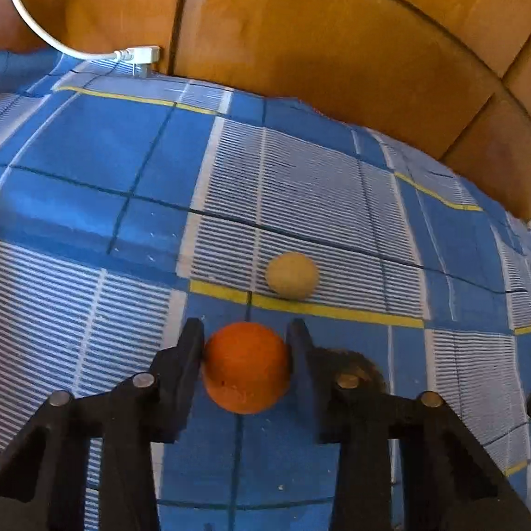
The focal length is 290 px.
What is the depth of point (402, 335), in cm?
16.3
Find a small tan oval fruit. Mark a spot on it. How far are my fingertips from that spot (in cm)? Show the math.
Where the fingertips would meet: at (242, 325), depth ≈ 13.1 cm
Small tan oval fruit: at (293, 277), depth ≈ 14.3 cm
Ahead = object depth - fingertip depth = 14.3 - 13.1 = 1.2 cm
Right of the fingertips ≈ 2.6 cm
Down from the fingertips ≈ -2.2 cm
Total distance = √(ahead² + right² + down²) = √(1.2² + 2.6² + (-2.2)²) = 3.6 cm
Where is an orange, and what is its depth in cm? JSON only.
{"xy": [246, 358], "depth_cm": 9.9}
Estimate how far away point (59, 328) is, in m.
0.111
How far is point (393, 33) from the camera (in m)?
0.200
